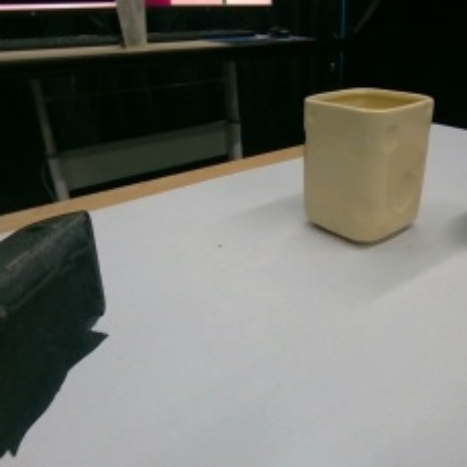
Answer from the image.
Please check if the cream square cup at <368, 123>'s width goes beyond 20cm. No
